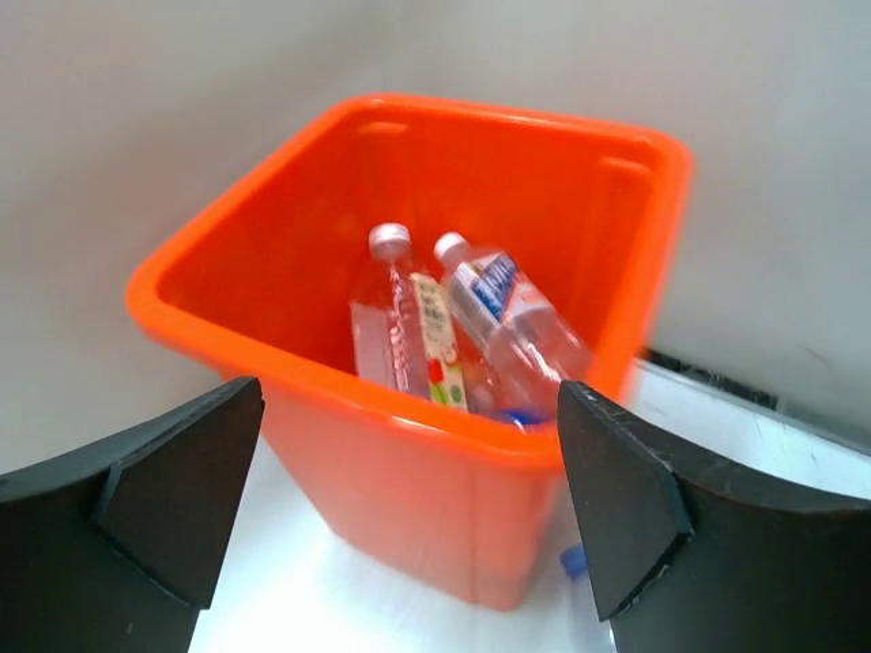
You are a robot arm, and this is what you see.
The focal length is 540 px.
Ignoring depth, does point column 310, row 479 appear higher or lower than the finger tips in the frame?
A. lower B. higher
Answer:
A
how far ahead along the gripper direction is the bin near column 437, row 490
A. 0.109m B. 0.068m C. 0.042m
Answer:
C
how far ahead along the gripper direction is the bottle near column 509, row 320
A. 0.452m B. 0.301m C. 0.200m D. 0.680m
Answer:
C
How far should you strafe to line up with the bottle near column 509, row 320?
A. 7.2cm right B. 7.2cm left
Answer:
A
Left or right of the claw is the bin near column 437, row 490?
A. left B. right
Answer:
B
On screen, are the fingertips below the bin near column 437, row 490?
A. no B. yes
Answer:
A
